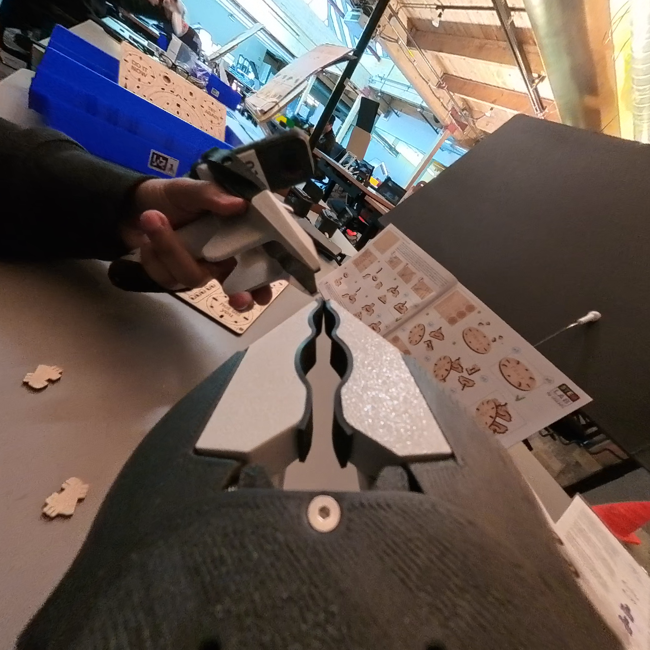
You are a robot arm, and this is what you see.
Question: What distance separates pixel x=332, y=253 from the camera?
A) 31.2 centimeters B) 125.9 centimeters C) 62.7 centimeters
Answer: C) 62.7 centimeters

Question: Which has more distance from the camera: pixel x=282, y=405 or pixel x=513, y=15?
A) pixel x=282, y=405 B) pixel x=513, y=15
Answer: B) pixel x=513, y=15

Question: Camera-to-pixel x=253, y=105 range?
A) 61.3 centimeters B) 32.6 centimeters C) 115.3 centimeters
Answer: C) 115.3 centimeters

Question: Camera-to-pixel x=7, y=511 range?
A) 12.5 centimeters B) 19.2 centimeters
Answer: A) 12.5 centimeters

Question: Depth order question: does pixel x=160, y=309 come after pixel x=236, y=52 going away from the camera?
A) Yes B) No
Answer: B) No

